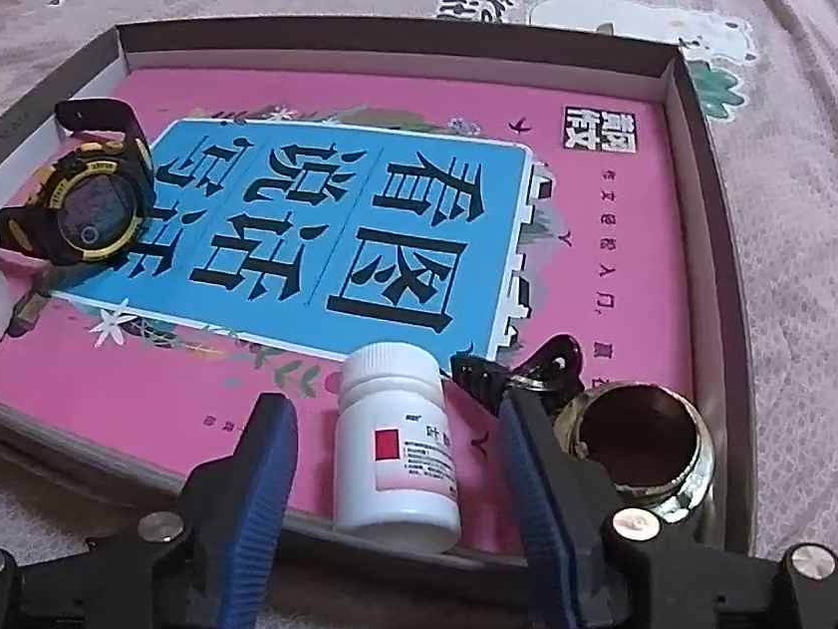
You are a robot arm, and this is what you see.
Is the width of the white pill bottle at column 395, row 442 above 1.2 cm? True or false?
true
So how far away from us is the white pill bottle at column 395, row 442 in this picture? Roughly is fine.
12 cm.
